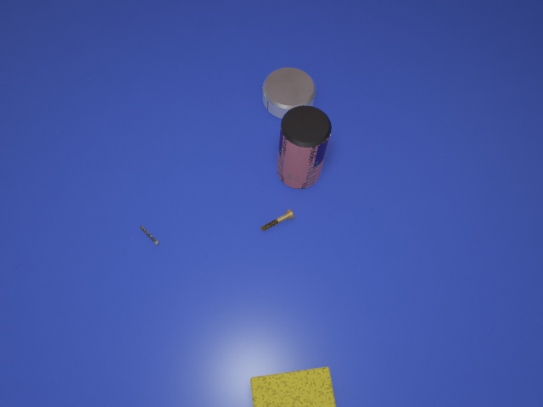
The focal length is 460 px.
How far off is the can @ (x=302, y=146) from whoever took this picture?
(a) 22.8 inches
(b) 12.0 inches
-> (a)
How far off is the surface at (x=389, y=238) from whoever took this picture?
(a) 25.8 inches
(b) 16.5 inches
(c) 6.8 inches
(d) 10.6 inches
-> (a)
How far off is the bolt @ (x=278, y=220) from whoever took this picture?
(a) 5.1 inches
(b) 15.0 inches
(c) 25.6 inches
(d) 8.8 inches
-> (c)
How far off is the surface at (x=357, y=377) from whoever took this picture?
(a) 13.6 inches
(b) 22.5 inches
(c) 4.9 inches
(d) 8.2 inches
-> (b)
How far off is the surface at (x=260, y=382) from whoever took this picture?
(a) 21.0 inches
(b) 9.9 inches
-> (a)
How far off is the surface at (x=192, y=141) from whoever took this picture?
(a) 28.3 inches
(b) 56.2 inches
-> (a)
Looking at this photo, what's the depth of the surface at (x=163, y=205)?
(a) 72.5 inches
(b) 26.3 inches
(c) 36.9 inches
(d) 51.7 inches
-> (b)
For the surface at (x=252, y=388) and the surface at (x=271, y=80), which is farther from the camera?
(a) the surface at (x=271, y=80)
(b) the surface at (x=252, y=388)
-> (a)
